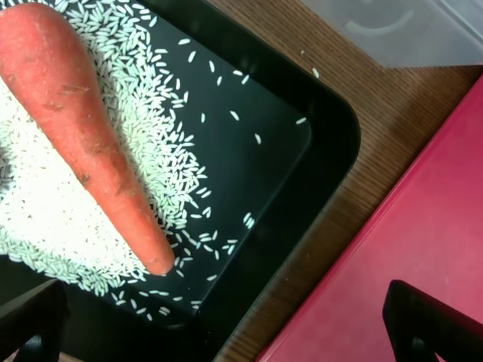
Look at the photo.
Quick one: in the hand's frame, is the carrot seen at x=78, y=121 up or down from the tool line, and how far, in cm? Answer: up by 3.1
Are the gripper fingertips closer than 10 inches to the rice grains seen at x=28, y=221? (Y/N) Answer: Y
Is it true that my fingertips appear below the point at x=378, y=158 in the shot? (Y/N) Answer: Y
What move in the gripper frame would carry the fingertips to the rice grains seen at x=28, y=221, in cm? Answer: left by 11.6; down by 3.2; forward by 8.9
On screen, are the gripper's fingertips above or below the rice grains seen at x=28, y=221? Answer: below
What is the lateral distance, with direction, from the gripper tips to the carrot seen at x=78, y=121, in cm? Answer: left by 6.9
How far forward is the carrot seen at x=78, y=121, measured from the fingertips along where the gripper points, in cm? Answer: 7.6
